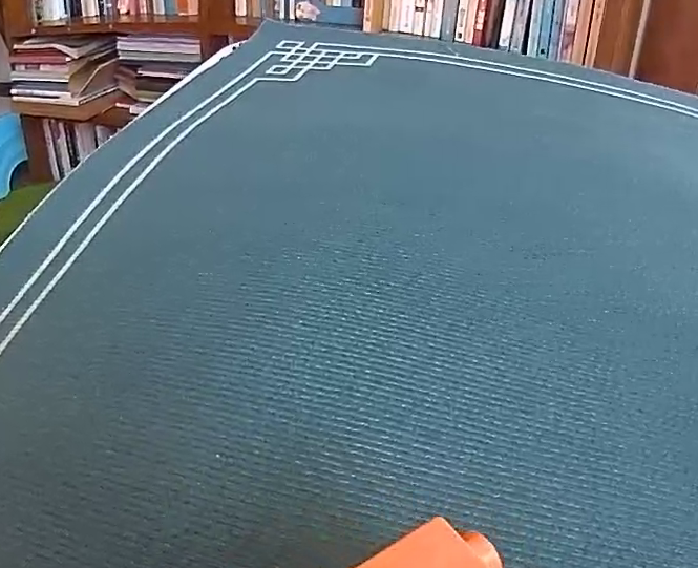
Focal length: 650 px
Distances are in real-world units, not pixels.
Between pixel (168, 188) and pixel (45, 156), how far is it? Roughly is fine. around 6 feet
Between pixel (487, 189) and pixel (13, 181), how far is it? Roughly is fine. around 7 feet
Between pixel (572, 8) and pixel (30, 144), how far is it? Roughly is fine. around 5 feet
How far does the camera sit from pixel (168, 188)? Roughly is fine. around 1 foot
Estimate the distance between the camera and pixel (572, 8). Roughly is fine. around 3 feet
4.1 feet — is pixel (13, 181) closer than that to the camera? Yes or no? no
